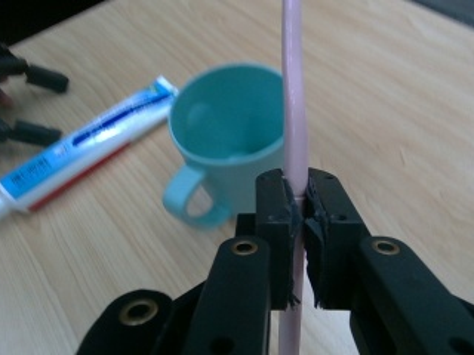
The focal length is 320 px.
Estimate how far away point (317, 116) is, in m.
0.331
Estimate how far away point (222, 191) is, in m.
0.223
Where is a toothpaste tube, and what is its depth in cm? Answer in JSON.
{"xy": [34, 182], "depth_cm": 27.9}
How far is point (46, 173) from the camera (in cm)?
28.3
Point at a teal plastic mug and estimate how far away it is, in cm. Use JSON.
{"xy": [225, 117], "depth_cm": 26.4}
